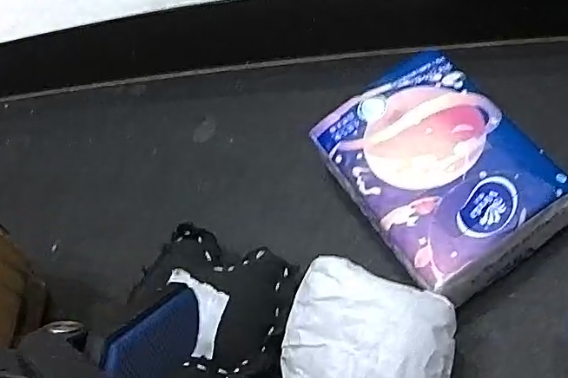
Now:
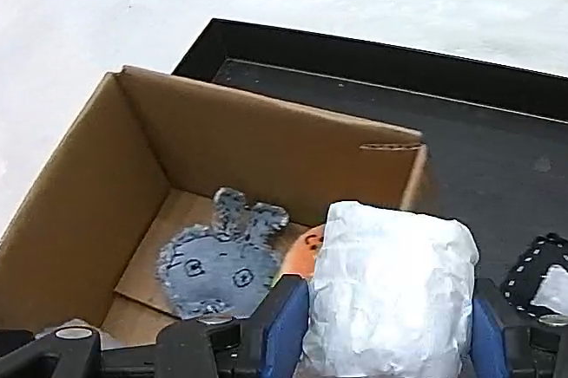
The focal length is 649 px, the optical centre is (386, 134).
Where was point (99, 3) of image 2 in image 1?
out of view
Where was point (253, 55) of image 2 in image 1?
out of view
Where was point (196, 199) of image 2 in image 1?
out of view
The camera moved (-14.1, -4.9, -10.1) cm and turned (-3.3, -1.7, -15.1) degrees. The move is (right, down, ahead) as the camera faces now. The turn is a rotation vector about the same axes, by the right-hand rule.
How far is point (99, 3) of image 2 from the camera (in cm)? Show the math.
Same point in image 1: out of view, so can't triangulate
Estimated depth ≈ 46.6 cm
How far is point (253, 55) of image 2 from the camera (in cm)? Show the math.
Same point in image 1: out of view, so can't triangulate
Estimated depth ≈ 40.0 cm
